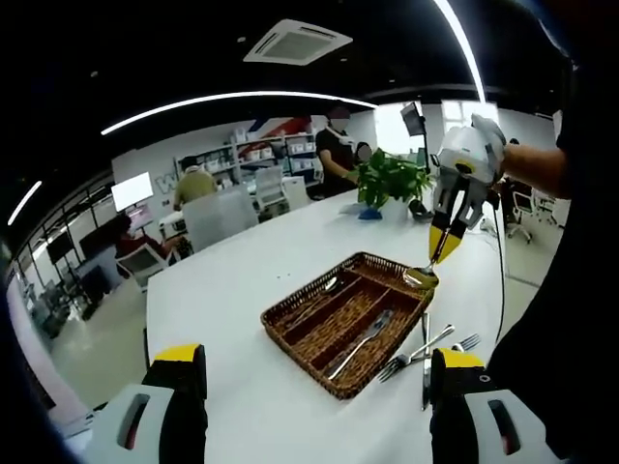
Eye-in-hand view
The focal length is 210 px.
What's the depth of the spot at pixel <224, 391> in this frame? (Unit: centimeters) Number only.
29.7
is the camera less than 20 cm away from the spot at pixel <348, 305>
nope
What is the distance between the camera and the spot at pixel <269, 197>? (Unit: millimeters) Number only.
2877
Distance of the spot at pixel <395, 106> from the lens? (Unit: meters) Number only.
4.444
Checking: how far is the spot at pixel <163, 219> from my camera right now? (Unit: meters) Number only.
2.336
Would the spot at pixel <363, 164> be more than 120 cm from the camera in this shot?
nope
